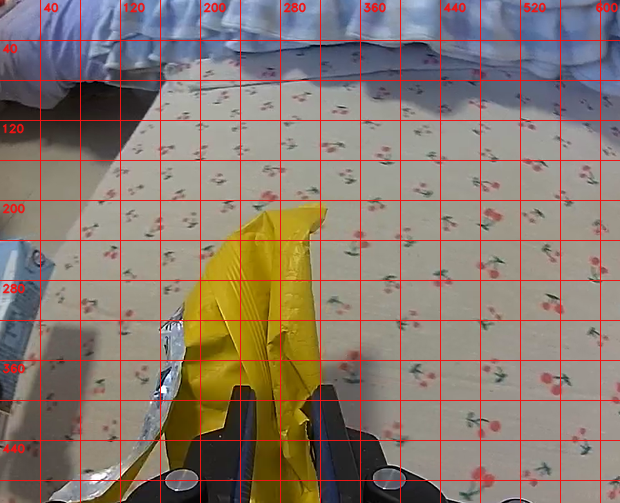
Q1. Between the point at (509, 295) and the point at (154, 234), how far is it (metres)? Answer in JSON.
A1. {"estimate_m": 0.247}

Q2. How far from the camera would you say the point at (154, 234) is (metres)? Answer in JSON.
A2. {"estimate_m": 0.305}

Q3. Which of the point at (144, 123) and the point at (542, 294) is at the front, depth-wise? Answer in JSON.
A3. {"estimate": "point at (542, 294)"}

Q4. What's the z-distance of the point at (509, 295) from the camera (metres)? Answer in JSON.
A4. {"estimate_m": 0.223}

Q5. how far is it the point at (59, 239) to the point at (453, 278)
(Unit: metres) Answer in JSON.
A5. {"estimate_m": 0.857}

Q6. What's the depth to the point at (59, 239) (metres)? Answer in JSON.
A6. {"estimate_m": 0.819}

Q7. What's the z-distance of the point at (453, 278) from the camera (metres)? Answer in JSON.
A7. {"estimate_m": 0.237}

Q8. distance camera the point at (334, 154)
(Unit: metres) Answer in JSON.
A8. {"estimate_m": 0.313}

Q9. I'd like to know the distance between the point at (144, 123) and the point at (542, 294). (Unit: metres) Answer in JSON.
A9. {"estimate_m": 0.385}

